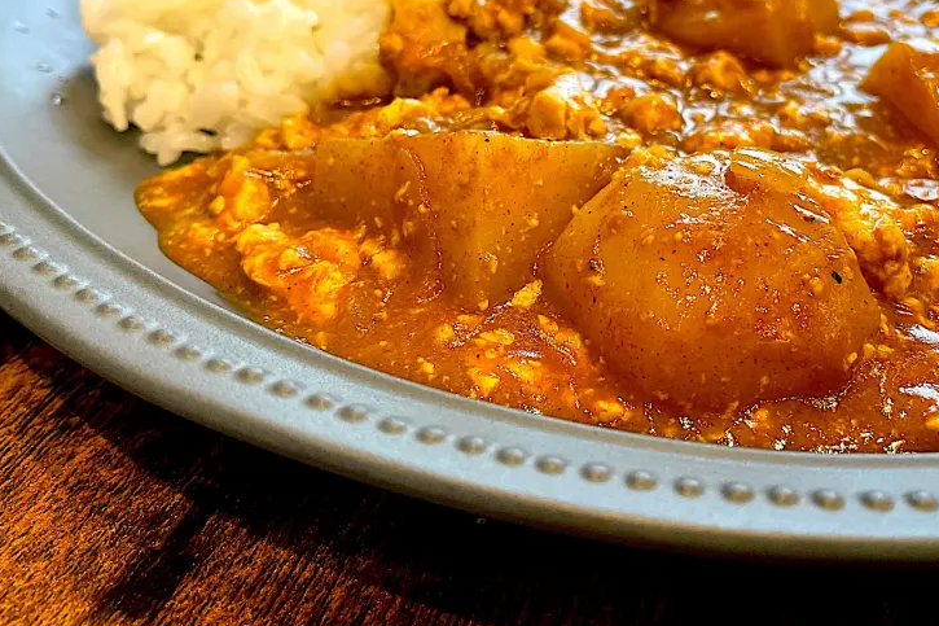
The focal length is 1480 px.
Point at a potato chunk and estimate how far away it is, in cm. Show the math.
Pixel: (715, 283)
Edge pixels: (557, 241), (878, 324)
Apparent size = √((878 - 557)² + (324 - 241)²) = 332 px
True size ≈ 4.5 cm
Depth = focal length · true size / apparent size = 1480 · 4.5 / 332 = 20.1 cm
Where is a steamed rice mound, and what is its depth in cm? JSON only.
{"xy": [288, 0], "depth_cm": 28.1}
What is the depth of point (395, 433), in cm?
17.5
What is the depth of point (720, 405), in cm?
19.8
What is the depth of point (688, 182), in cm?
20.9
